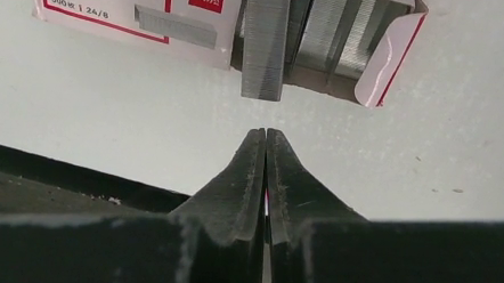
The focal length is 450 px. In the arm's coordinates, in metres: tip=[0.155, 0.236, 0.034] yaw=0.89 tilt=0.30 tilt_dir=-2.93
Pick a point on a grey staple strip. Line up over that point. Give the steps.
Grey staple strip: pixel (268, 6)
Spot straight below the gripper: (279, 98)
Offset right in the image ≈ -0.002 m
Offset up in the image ≈ 0.044 m
Image right, in the arm's axes = (cos(yaw), sin(yaw)) = (cos(0.89), sin(0.89)) = (0.629, 0.777)
Image up, in the arm's axes = (-sin(yaw), cos(yaw)) = (-0.777, 0.629)
Move = offset right · image right + offset up · image up = -0.002 · (0.629, 0.777) + 0.044 · (-0.777, 0.629) = (-0.035, 0.026) m
Target = tip + move = (0.155, 0.236) + (-0.035, 0.026) = (0.120, 0.262) m
Distance to move = √((-0.035)² + 0.026²) = 0.044 m
Already lined up (within 0.02 m)? 0.044 ≥ 0.02, so no
